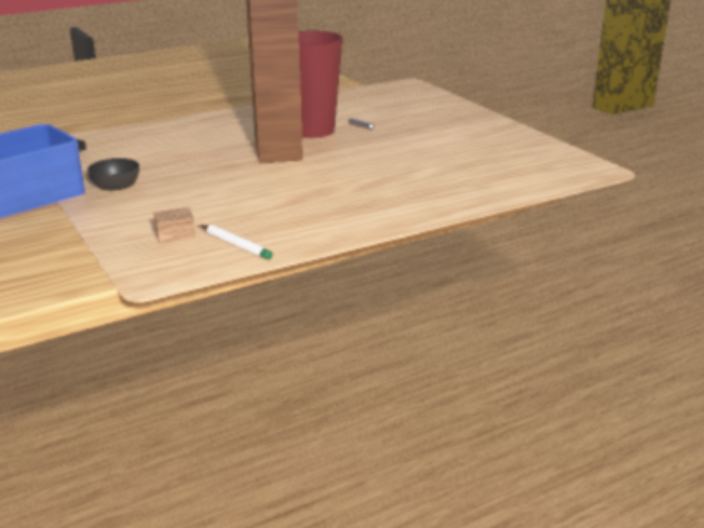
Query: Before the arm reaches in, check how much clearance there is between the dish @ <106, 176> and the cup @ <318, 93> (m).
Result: Approx. 0.20 meters.
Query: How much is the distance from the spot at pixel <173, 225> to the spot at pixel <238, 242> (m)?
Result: Approx. 0.06 meters.
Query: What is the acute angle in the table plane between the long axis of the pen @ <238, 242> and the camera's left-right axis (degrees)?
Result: Approx. 43°.
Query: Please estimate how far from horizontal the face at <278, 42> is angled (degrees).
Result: Approx. 90°.
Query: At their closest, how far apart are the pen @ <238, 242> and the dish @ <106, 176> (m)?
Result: Approx. 0.12 meters.
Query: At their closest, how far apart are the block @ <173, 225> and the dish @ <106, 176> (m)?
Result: Approx. 0.11 meters.
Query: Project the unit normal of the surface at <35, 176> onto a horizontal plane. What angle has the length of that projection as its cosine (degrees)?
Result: Approx. 0°.
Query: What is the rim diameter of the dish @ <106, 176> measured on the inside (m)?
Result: Approx. 0.05 meters.
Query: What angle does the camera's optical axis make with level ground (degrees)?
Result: Approx. 27°.
